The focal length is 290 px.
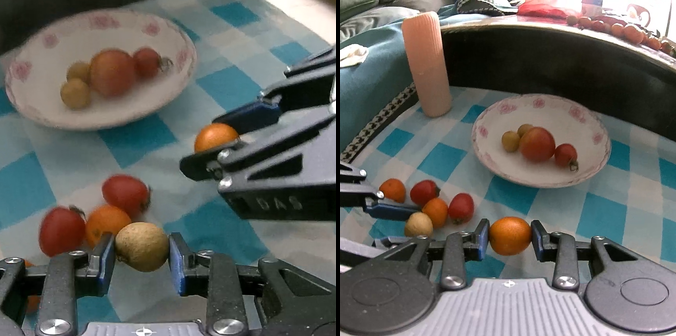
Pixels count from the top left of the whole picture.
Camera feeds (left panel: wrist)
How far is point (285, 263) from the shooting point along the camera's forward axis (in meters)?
0.096

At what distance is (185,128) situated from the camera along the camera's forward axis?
0.250m

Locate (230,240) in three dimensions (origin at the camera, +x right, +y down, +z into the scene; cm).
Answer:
(4.4, 5.0, 19.7)

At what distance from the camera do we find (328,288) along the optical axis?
7.5 cm

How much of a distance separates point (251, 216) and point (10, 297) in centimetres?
9.6

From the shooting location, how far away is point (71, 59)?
286 mm

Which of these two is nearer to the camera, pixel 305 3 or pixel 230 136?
pixel 230 136

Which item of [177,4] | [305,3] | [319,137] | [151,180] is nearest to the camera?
[319,137]

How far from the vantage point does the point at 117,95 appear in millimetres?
258

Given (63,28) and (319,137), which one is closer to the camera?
(319,137)

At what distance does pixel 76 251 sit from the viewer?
11.0 cm

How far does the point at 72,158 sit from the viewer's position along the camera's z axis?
0.228m

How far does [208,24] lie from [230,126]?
0.213 metres

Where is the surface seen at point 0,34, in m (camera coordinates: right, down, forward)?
(-0.190, -0.158, 0.275)

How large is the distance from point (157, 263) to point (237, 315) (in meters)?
0.076

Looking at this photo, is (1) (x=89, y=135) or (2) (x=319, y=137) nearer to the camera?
(2) (x=319, y=137)

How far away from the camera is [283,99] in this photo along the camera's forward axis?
0.165m

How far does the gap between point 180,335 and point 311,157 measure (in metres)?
0.070

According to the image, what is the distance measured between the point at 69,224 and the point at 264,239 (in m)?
0.133

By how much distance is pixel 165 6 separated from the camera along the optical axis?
357 mm

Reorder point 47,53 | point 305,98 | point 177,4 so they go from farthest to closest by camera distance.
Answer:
point 177,4
point 47,53
point 305,98

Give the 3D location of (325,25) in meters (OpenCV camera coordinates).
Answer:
(0.646, -0.572, 0.965)

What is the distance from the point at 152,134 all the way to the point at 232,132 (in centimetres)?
8.0
